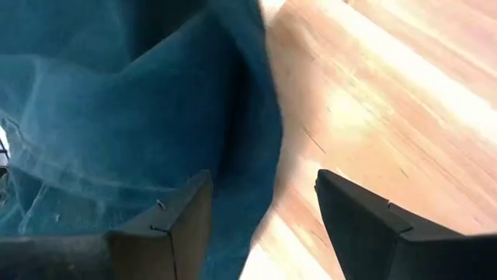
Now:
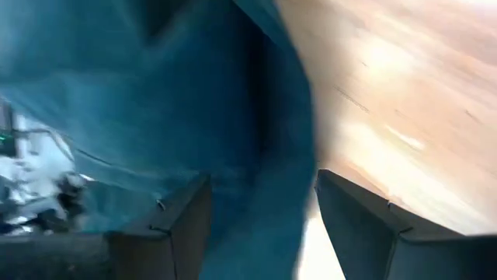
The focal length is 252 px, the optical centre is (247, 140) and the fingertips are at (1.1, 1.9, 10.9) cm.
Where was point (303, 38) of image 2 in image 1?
[282, 75]
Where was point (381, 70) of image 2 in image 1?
[341, 118]
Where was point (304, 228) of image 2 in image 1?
[246, 252]
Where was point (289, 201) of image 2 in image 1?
[239, 228]
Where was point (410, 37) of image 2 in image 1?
[367, 96]
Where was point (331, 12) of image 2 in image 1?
[309, 58]
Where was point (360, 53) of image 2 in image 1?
[327, 99]
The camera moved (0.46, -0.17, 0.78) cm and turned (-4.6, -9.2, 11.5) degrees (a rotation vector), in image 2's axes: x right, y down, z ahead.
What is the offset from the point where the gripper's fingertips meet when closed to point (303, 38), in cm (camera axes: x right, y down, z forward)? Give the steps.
Match in image 1: (282, 75)
Lens distortion: small
Without the rotation = (282, 75) rotated by (4.6, 9.2, -11.5) degrees = (309, 40)
Parallax in x = 309 - 303 = 6 px, too small to triangulate
Estimated depth ~ 15.8 cm
Right of the camera = (x - centre x) * depth / focal length = (303 - 247) * 15.8 / 252 = 3.5 cm
Down from the camera = (y - centre y) * depth / focal length = (38 - 140) * 15.8 / 252 = -6.4 cm
From the fingertips = (right, down, depth) - fingertips = (3.5, -6.4, 15.8) - (1.1, 1.9, 10.9) = (2.4, -8.3, 4.9) cm
Between the fingers? no
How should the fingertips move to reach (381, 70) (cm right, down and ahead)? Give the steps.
Match in image 1: (341, 118)
Lens distortion: small
Without the rotation = (341, 118) rotated by (4.6, 9.2, -11.5) degrees = (383, 71)
Parallax in x = 383 - 381 = 2 px, too small to triangulate
Estimated depth ~ 13.6 cm
Right of the camera = (x - centre x) * depth / focal length = (381 - 247) * 13.6 / 252 = 7.2 cm
Down from the camera = (y - centre y) * depth / focal length = (70 - 140) * 13.6 / 252 = -3.8 cm
From the fingertips = (right, down, depth) - fingertips = (7.2, -3.8, 13.6) - (1.1, 1.9, 10.9) = (6.1, -5.7, 2.7) cm
Between the fingers? no
